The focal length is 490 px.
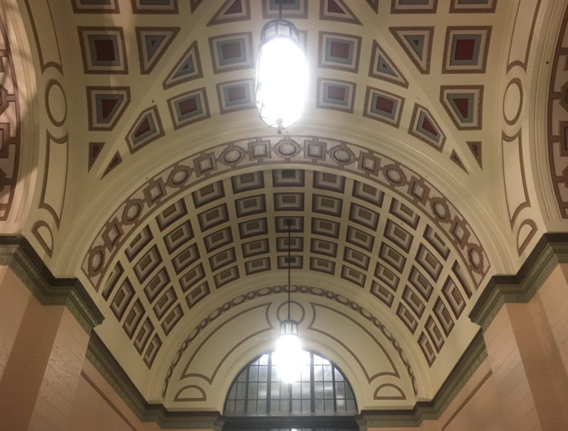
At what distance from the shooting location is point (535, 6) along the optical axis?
241 inches

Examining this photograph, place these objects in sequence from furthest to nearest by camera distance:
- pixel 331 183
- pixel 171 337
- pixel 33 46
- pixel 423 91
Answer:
pixel 171 337 → pixel 331 183 → pixel 423 91 → pixel 33 46

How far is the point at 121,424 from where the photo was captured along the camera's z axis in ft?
31.5

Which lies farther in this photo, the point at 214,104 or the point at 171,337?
the point at 171,337

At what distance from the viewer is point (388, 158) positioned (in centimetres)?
838

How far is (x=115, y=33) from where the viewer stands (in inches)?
267

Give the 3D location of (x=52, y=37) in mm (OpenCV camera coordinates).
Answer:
(-3119, -2401, 6551)

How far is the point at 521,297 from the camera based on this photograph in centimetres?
679

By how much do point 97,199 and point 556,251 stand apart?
6.53 m

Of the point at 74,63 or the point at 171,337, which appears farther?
the point at 171,337

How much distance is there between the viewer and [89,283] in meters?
7.72

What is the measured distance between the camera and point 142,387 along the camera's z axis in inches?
427

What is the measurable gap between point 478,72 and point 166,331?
8731 mm

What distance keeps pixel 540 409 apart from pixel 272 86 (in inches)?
195

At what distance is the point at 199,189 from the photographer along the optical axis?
9.47m

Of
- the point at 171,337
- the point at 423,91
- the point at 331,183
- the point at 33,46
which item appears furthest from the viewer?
the point at 171,337

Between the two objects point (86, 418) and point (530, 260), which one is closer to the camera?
point (530, 260)

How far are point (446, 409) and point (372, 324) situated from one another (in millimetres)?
2918

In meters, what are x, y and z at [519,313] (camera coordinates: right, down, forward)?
(3.23, 1.34, 6.66)

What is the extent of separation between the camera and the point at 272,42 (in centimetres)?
485

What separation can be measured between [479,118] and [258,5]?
3710mm

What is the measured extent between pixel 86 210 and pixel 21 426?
3115mm

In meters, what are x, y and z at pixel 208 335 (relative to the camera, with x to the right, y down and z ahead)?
(-1.96, 3.12, 12.59)
